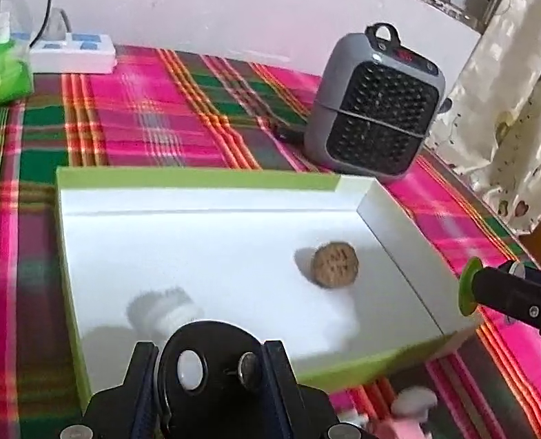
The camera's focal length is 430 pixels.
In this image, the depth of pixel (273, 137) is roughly 42 cm.
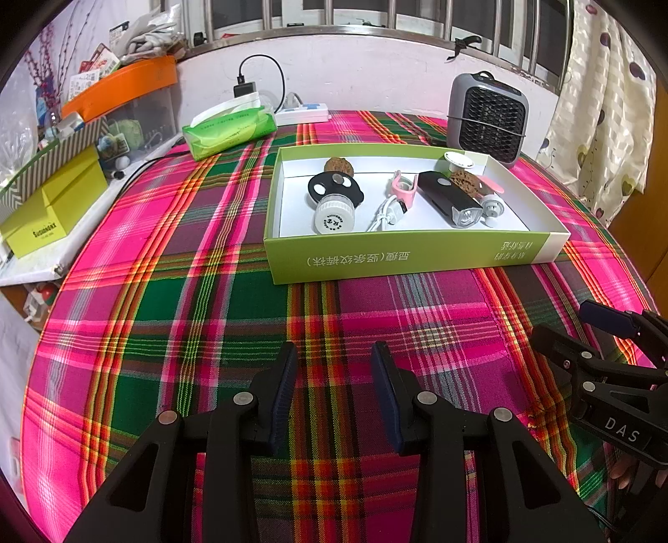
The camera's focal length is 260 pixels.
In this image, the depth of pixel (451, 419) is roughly 6 cm.
